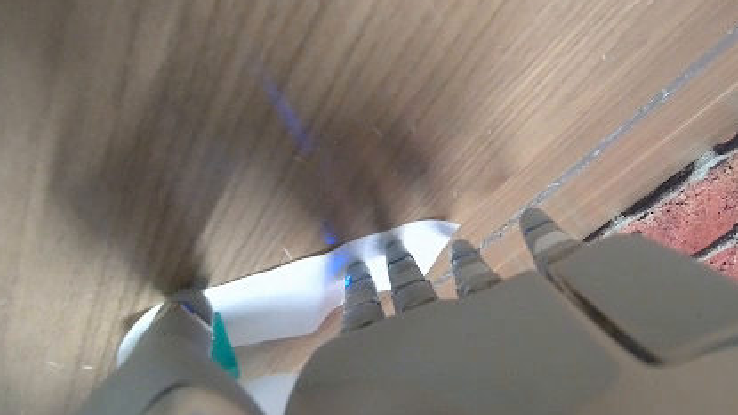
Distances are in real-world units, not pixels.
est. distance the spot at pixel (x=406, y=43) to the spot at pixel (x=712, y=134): 0.390 m
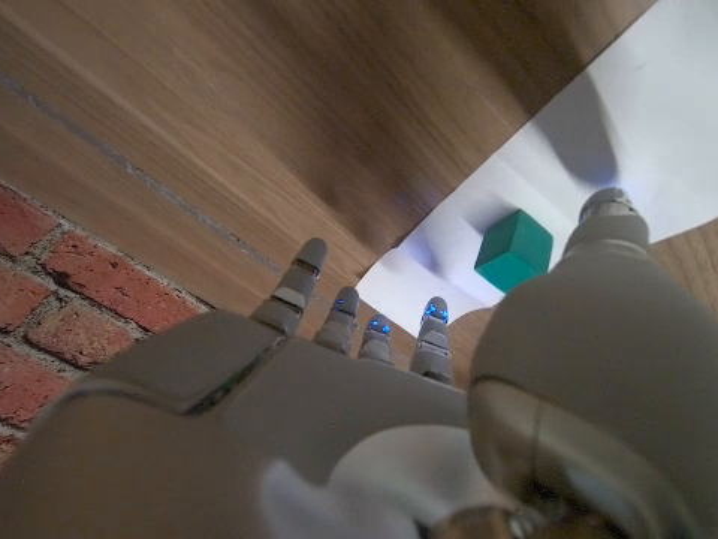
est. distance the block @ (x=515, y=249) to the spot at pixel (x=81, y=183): 0.411 m
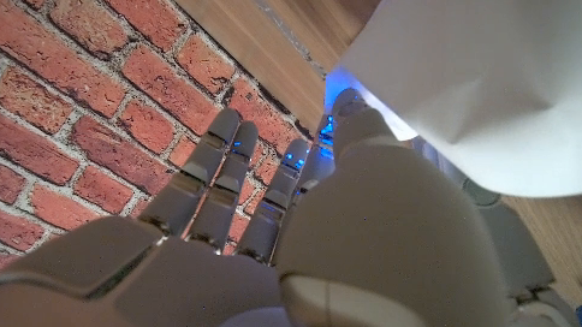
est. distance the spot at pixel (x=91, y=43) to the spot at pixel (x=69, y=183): 0.213 m
